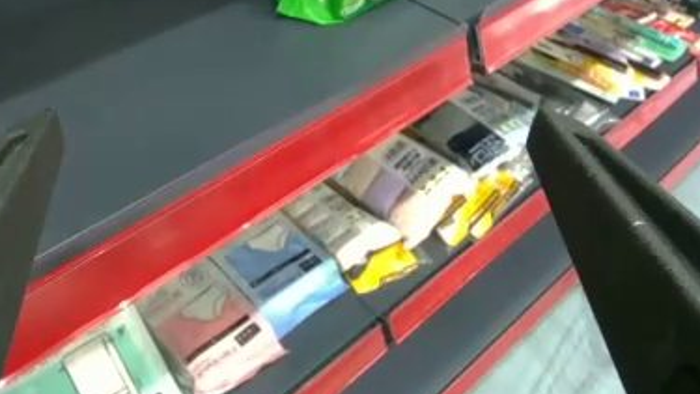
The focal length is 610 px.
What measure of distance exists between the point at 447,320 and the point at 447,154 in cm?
46.6

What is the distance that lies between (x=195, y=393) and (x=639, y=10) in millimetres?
1169

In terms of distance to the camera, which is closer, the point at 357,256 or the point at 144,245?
the point at 144,245

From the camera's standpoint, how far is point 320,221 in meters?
0.840

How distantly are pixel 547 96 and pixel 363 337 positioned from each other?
0.520 m

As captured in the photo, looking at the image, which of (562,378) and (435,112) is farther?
(562,378)

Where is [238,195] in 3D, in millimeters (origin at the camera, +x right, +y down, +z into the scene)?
(-69, 0, 369)

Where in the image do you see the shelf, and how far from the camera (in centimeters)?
[198, 86], 40.4 centimeters

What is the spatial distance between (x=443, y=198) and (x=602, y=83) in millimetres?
470

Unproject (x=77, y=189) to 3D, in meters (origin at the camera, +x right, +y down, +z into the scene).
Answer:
(-0.156, -0.003, 0.330)

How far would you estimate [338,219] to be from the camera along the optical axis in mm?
844

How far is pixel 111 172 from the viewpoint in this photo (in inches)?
13.45

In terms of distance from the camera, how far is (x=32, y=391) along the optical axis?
1.889ft

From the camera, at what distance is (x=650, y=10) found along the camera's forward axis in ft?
4.376

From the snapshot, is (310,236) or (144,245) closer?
(144,245)

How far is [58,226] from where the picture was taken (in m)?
0.310

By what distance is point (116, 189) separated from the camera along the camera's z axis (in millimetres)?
332

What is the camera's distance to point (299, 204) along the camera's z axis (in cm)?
86.2
